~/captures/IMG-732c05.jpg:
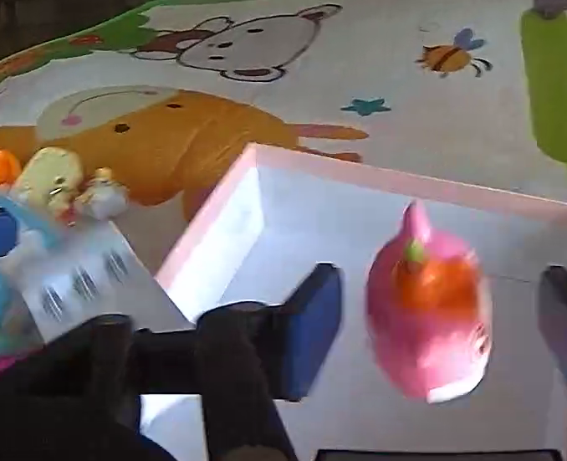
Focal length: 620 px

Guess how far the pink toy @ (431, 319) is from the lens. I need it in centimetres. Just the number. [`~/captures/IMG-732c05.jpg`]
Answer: 13.0
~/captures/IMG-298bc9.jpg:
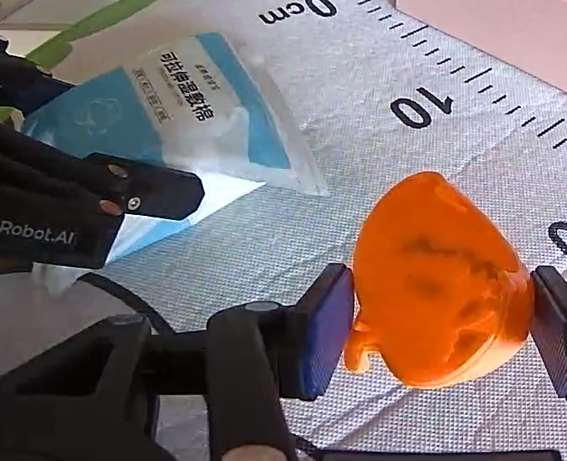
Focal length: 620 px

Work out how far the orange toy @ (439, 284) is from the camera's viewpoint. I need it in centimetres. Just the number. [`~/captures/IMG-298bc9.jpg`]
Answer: 12.0
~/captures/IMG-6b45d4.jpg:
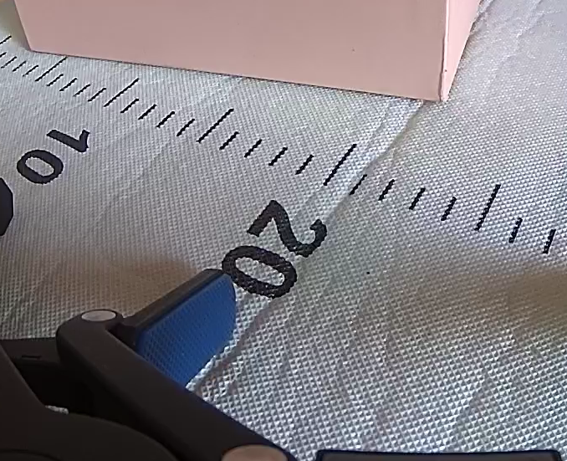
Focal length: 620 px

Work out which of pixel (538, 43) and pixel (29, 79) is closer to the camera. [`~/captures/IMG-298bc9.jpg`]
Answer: pixel (29, 79)
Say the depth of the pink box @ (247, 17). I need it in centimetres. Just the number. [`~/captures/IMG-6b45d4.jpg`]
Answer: 20.9
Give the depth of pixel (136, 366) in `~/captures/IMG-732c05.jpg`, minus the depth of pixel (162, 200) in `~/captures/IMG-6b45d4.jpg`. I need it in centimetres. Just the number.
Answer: -10.5
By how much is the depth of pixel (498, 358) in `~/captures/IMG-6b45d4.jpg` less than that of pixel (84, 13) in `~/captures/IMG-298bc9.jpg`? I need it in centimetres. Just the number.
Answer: 44.8
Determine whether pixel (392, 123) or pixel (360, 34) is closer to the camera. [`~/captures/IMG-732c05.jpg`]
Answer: pixel (392, 123)
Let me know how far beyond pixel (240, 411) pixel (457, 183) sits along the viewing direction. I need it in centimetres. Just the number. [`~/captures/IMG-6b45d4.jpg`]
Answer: 3.7
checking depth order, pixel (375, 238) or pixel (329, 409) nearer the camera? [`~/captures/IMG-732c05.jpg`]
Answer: pixel (329, 409)
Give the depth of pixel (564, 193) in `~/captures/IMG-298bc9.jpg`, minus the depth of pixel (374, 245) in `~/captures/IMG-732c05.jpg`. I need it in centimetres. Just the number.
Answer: -12.5
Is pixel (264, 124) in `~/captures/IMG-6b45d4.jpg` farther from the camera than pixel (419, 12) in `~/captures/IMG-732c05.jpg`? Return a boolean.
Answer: false
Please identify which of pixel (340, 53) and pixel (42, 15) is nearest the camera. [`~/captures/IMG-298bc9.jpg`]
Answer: pixel (340, 53)
